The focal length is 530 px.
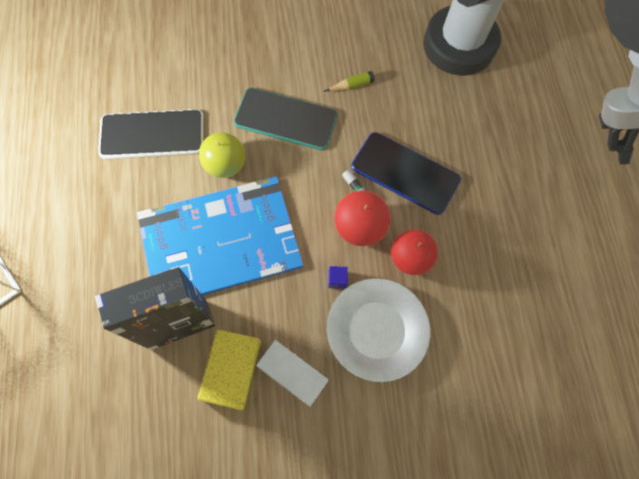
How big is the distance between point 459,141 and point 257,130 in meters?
0.318

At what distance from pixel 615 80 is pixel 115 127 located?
81.4 cm

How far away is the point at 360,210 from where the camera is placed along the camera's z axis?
71.3 centimetres

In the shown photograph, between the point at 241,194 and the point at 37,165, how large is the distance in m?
0.322

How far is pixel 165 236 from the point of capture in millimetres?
759

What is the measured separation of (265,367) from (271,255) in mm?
165

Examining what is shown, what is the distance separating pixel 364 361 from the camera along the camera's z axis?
2.335ft

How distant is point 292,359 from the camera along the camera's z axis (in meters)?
0.672

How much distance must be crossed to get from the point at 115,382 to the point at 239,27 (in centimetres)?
60.2

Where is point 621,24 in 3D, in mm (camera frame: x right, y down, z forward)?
(292, -208, 519)

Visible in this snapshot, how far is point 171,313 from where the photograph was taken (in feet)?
1.922

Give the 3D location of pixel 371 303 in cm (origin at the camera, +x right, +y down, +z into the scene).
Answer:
(7.3, 9.0, 74.2)

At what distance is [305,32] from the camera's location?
0.895 m

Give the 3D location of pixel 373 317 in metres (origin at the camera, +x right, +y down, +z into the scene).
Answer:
(0.075, 0.108, 0.736)

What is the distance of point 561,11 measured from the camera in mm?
923

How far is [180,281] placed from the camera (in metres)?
0.562

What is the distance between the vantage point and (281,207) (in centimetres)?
77.9

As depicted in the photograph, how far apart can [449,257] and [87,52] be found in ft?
2.220
